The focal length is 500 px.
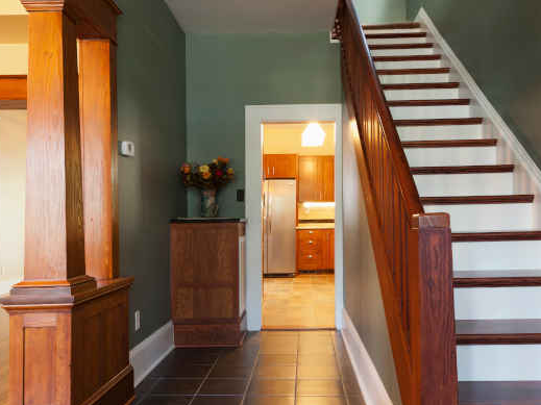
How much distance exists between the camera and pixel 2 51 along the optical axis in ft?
14.7

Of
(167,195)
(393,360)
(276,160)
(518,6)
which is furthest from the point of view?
(276,160)

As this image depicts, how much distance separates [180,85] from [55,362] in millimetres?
3101

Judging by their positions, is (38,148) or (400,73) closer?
(38,148)

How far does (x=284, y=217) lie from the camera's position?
9.16 m

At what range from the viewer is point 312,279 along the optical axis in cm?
870

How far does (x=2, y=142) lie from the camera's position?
7.61 meters

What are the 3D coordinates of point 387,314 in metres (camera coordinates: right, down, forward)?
(0.49, 0.47, 2.11)

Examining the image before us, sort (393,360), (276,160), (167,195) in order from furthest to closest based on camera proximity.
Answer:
1. (276,160)
2. (167,195)
3. (393,360)

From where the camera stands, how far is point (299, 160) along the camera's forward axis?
9728 mm

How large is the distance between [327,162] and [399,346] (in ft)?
26.3

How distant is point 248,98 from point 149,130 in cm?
147

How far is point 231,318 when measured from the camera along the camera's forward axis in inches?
170

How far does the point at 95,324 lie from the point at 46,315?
33 centimetres

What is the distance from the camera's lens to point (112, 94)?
2938 mm

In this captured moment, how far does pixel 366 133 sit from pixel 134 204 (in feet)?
5.31

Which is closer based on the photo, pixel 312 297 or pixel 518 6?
pixel 518 6

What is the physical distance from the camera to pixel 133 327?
10.9ft

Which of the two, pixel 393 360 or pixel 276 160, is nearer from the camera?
pixel 393 360

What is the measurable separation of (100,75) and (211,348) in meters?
2.43

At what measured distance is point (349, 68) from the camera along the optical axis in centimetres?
381

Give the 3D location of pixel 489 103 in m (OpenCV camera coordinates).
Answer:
(1.53, -0.69, 3.51)

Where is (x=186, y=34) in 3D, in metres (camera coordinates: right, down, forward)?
(-0.83, -1.65, 4.96)
